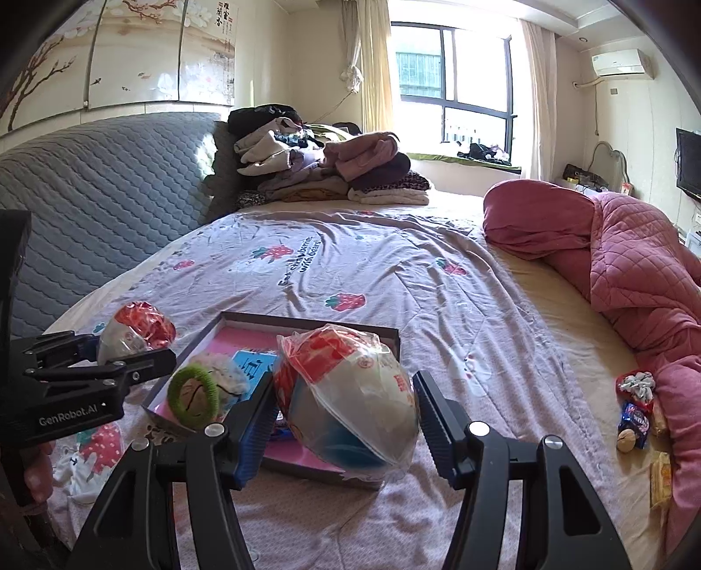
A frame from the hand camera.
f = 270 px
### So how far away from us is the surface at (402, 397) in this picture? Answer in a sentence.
The photo places the surface at (402, 397) at a depth of 8.9 cm.

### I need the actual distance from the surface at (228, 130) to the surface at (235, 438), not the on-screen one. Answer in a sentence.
The direct distance between the surface at (228, 130) and the surface at (235, 438) works out to 164.5 cm.

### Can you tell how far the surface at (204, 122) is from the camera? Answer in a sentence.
The scene depth at the surface at (204, 122) is 99.9 cm.

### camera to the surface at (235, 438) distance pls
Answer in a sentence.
Relative to the camera, the surface at (235, 438) sits at a depth of 7.2 cm.

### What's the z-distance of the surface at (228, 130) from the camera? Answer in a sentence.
The camera is separated from the surface at (228, 130) by 117.2 cm.

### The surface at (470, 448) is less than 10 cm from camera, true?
yes

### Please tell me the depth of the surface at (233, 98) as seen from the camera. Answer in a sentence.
Along the camera's viewing axis, the surface at (233, 98) is 136.2 cm out.

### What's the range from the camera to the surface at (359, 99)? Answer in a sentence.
From where the picture was taken, the surface at (359, 99) is about 206.0 cm away.

